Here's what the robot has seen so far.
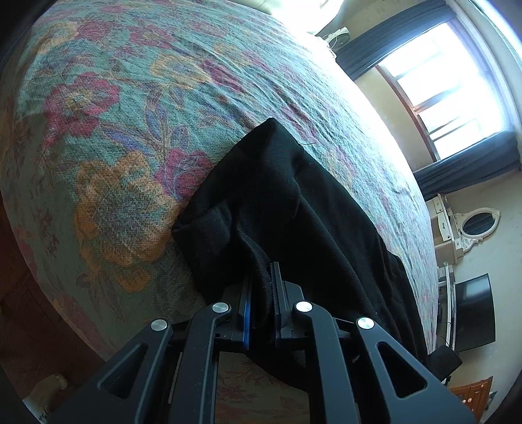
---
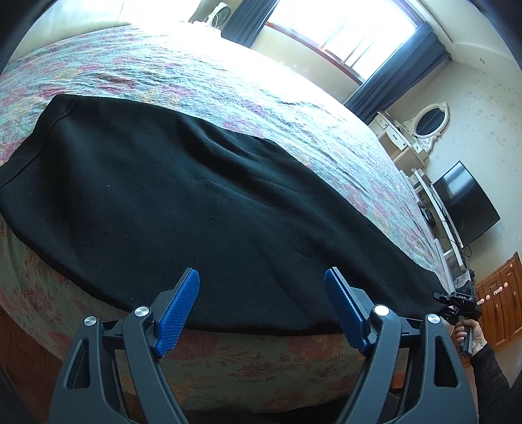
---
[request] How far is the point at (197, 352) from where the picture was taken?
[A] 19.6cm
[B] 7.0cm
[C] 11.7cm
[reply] [C]
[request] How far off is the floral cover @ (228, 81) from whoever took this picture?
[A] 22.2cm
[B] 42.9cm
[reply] [B]
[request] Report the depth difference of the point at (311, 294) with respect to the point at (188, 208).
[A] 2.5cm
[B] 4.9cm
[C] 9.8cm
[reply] [A]
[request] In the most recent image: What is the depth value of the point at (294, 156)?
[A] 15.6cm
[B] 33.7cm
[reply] [B]
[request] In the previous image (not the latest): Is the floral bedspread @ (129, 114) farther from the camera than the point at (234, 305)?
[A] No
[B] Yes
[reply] [B]
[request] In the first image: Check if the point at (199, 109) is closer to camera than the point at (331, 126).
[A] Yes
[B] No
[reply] [A]
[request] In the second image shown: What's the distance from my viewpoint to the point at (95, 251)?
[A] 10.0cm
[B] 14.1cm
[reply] [A]
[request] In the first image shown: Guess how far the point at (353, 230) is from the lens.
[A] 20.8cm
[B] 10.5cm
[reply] [A]
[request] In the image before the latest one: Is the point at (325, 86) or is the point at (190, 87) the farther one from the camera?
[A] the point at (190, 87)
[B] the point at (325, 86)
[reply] [B]
